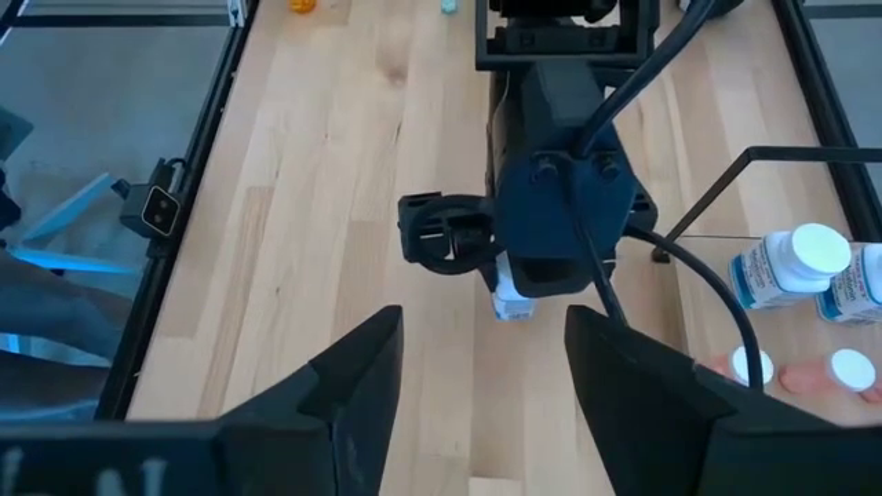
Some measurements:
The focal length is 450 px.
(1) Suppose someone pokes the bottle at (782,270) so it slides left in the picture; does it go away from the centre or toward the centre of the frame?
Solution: toward the centre
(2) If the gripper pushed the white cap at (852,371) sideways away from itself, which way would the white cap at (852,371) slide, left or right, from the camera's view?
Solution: right
